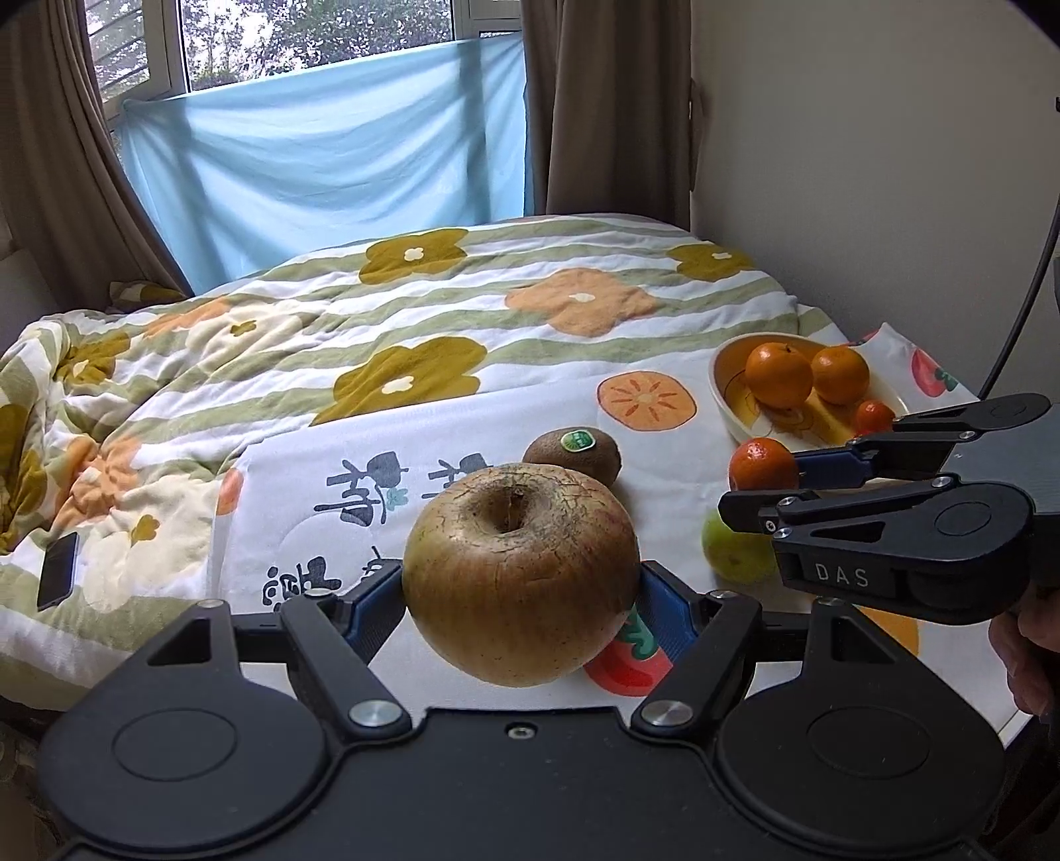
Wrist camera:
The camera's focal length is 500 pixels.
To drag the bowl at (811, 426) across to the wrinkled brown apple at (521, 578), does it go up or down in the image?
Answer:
down
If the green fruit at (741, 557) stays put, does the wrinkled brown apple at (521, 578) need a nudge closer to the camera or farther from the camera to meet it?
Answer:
farther
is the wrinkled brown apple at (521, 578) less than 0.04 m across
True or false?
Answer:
False.
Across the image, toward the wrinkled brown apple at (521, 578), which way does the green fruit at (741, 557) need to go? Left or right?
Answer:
left
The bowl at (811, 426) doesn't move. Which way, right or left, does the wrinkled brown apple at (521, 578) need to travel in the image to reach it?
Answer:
right
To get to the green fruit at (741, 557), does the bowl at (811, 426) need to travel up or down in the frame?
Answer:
down
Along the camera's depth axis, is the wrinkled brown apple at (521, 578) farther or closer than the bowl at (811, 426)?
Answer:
closer
